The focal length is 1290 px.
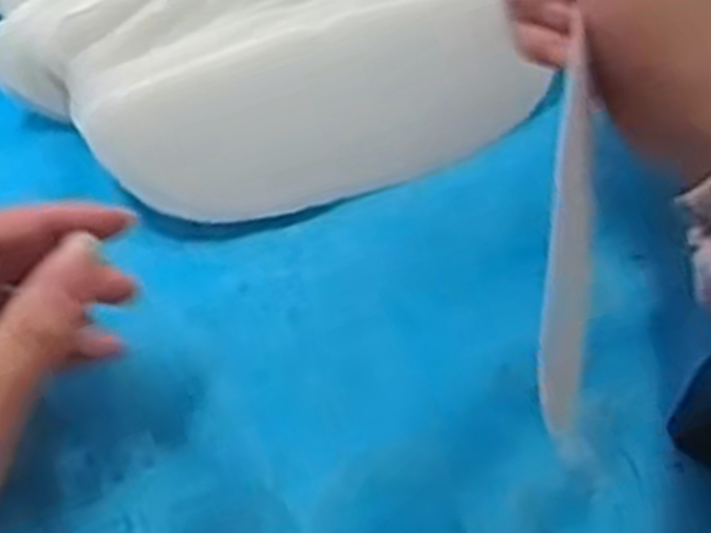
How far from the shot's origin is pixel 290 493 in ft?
1.288

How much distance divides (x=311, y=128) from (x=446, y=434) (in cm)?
12.2

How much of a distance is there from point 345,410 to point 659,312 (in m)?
0.114

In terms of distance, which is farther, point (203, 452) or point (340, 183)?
point (340, 183)

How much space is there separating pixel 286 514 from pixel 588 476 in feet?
0.325

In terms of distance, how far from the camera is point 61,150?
460mm

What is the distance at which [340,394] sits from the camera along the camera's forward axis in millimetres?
420

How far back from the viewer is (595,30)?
1.266ft

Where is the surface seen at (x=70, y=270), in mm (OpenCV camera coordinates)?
(-77, 1, 346)

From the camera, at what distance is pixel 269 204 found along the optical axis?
1.501ft

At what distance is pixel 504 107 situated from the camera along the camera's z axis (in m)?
0.463

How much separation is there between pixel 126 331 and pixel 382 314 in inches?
3.41

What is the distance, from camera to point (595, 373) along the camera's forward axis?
0.431 metres

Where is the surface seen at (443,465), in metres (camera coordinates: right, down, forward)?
(0.028, 0.064, 0.411)

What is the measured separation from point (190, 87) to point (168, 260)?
62 mm

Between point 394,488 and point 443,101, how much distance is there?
0.143 m

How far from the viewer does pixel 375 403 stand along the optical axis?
1.372 feet

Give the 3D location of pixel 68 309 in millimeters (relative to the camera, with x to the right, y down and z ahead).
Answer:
(-77, 11, 343)

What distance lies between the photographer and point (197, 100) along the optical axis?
1.488ft

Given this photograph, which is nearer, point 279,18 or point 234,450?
point 234,450
